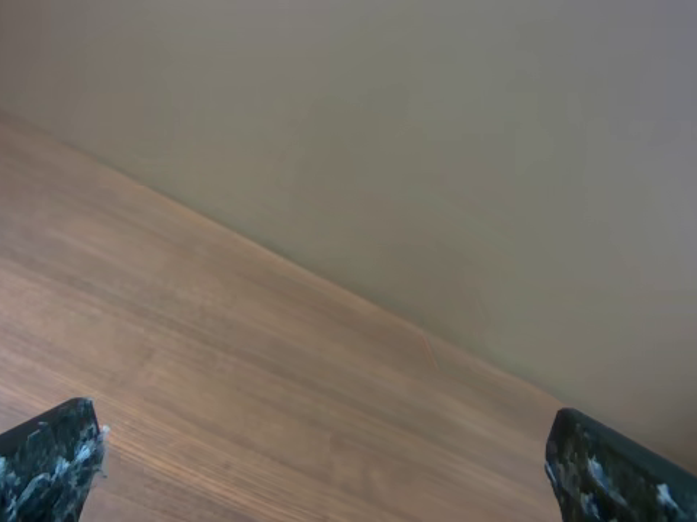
Question: what is distance of the surface at (278, 371) to the camera
Answer: 16.6 in

Question: I'm trying to tell which is farther from the camera, the surface at (373, 384) or the beige wall seen at (519, 174).
Answer: the beige wall seen at (519, 174)

Question: How far does the surface at (622, 263) lie from the point of view of this shot?
Answer: 24.9 in

Question: Using depth, how far is the surface at (278, 371) from the beige wall seen at (519, 174)?
Answer: 15.2 in

